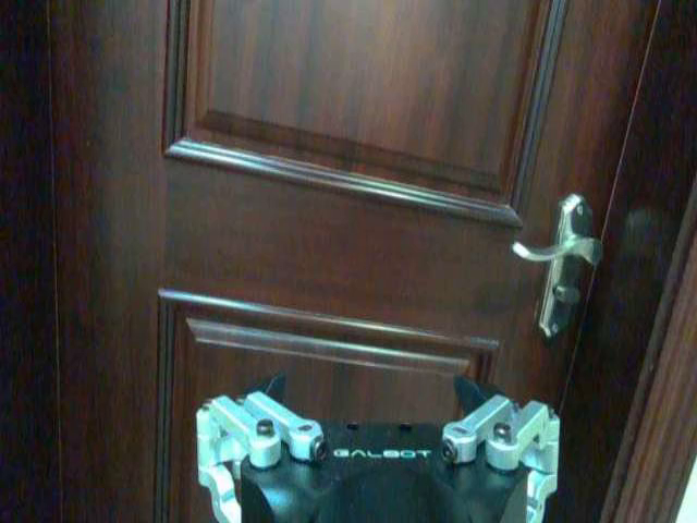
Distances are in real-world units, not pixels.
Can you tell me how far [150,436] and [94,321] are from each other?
126mm

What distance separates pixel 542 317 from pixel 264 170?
0.377 meters

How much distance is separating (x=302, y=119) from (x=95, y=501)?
44.4 cm

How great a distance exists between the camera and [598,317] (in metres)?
0.440

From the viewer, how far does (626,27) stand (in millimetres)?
411

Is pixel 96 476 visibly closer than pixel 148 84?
No

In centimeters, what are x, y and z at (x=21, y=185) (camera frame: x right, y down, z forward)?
(-31.0, -5.7, 33.3)

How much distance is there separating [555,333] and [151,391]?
1.696 feet

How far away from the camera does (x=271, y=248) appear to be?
418 millimetres

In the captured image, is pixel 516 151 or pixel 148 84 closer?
pixel 148 84

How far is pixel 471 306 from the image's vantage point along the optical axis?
0.455m

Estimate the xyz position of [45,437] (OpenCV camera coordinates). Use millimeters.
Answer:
(-345, 144, 400)

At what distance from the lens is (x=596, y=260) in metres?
0.407

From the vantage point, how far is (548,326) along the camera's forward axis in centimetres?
45.9

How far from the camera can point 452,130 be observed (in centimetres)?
41.5

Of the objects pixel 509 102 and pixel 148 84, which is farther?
pixel 509 102

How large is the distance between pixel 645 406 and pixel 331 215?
0.380 metres

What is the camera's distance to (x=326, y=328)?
17.39 inches

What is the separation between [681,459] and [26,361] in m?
0.694

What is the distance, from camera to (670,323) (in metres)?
0.368

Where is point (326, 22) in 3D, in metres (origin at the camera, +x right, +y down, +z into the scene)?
(-0.027, -0.198, 0.382)
